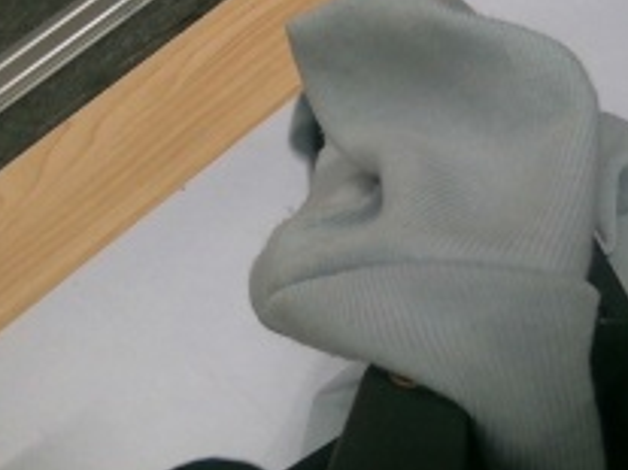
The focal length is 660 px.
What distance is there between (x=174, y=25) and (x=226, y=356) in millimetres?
966

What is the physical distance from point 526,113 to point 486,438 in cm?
4.5

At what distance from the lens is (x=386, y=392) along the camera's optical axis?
2.97 inches

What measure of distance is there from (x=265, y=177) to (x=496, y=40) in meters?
0.296

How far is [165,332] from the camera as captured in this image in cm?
37.4

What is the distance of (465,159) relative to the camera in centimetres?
9.1

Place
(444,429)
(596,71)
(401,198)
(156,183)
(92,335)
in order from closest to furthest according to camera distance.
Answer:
(444,429) → (401,198) → (596,71) → (92,335) → (156,183)

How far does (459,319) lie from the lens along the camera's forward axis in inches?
3.01

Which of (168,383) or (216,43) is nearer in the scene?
(168,383)

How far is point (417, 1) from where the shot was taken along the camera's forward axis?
9.7 cm

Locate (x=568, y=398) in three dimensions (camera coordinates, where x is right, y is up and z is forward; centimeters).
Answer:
(3.0, -1.9, 7.3)

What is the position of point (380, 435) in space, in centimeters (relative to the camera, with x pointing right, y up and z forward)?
(0.7, -2.1, 6.8)

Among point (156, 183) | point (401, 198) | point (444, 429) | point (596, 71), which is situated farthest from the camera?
point (156, 183)

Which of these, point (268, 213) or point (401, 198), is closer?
point (401, 198)

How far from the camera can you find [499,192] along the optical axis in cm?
8.5

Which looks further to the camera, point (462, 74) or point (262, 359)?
point (262, 359)

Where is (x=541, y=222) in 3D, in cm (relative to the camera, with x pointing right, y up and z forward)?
(2.9, 0.2, 8.0)

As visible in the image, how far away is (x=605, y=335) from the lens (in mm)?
78

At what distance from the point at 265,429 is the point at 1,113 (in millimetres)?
1051

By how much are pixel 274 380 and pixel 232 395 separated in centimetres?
2.3

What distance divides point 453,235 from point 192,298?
0.305 metres

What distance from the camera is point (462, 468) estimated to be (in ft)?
0.203

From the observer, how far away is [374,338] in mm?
80
